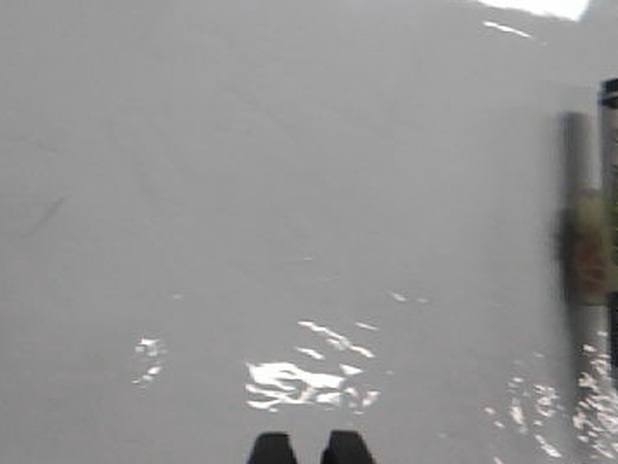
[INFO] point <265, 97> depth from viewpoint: 11.8 inches
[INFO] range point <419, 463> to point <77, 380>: 5.0 inches
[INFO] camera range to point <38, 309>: 10.8 inches
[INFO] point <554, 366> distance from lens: 12.9 inches
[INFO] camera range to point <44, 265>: 10.8 inches
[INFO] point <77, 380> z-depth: 10.9 inches
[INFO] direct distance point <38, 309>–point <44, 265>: 0.5 inches
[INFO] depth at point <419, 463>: 12.2 inches
